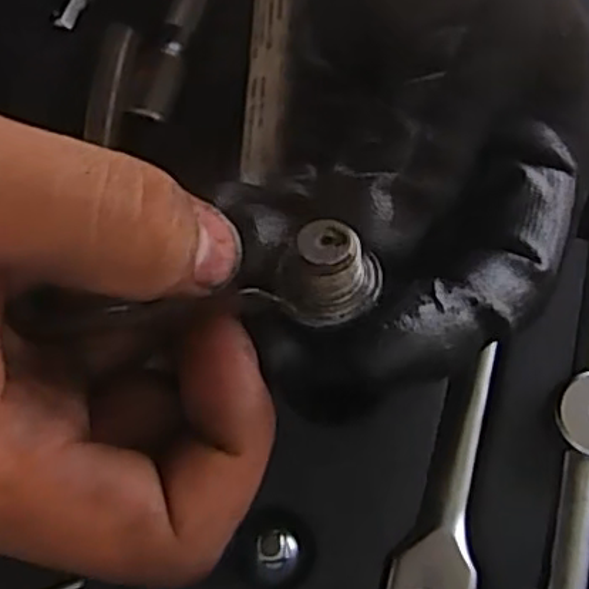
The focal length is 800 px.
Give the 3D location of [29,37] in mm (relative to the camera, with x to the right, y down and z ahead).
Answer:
(-90, -87, 281)

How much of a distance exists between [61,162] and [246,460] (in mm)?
63

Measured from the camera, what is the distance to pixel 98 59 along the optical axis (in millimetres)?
265

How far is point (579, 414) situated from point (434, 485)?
44 mm

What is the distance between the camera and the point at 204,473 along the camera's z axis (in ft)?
0.497

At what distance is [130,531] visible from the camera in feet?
0.474

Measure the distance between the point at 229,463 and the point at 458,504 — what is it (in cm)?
8.7

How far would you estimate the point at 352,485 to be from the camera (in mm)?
217

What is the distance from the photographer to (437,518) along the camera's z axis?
0.214 m

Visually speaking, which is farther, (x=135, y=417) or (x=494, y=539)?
(x=494, y=539)

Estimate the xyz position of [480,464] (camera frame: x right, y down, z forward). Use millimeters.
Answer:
(51, 47, 218)

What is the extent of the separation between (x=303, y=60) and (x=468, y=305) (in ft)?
0.358

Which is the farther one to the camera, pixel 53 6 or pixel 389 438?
pixel 53 6

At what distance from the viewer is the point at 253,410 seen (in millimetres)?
156

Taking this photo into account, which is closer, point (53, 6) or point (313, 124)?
point (313, 124)

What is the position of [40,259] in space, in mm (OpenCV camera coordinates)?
(-42, -6, 138)

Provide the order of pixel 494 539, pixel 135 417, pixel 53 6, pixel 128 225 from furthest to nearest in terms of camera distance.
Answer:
pixel 53 6 → pixel 494 539 → pixel 135 417 → pixel 128 225

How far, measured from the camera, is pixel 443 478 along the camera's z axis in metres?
0.218

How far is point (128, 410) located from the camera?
174 millimetres

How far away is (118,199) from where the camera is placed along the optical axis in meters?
0.139

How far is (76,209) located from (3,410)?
1.45 inches

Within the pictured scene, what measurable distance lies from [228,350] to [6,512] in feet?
0.154

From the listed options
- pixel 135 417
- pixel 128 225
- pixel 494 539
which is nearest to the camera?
pixel 128 225
